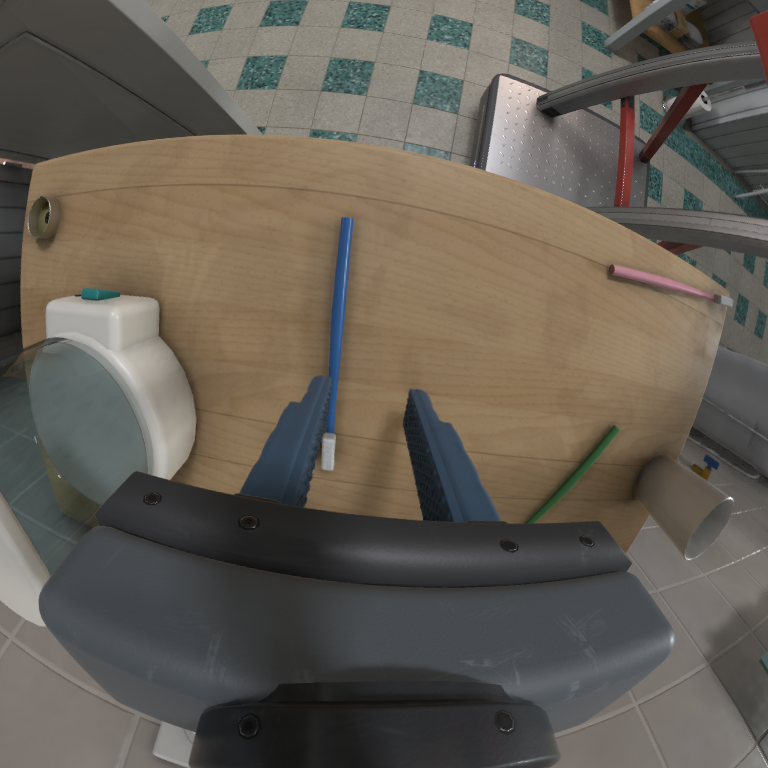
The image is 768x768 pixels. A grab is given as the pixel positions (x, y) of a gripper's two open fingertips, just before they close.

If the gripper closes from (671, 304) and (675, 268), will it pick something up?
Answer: Yes

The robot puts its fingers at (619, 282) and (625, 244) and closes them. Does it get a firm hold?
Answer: No

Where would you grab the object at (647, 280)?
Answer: [[673, 302], [677, 270]]

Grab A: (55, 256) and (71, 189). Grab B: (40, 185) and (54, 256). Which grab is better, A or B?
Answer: B

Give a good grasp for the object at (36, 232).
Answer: [[42, 250], [54, 185]]

